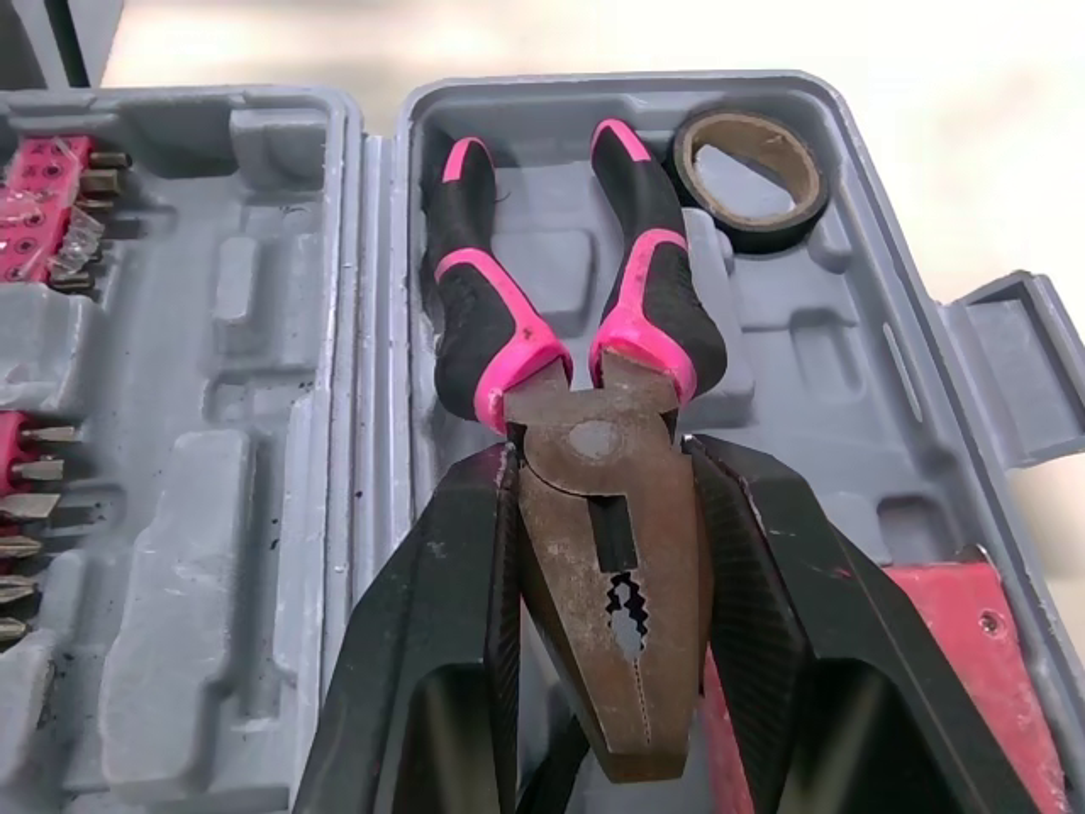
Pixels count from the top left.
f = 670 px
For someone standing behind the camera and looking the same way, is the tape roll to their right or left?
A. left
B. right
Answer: B
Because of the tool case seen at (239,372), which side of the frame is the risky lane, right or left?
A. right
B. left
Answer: B
